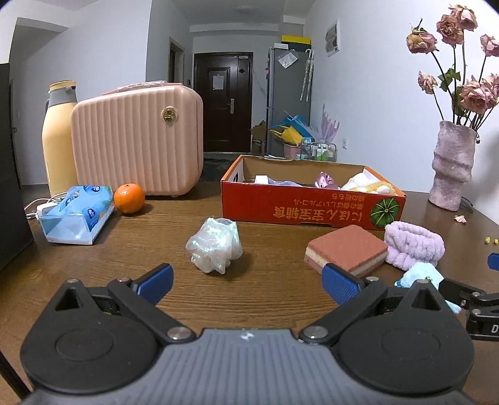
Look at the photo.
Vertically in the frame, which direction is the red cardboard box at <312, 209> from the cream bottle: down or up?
down

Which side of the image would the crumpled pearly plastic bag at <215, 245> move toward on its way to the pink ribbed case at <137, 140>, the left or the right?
left

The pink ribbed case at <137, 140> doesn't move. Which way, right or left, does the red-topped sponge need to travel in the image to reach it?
left

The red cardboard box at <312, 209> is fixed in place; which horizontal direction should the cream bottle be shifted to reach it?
right

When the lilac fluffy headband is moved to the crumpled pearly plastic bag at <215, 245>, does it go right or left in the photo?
left

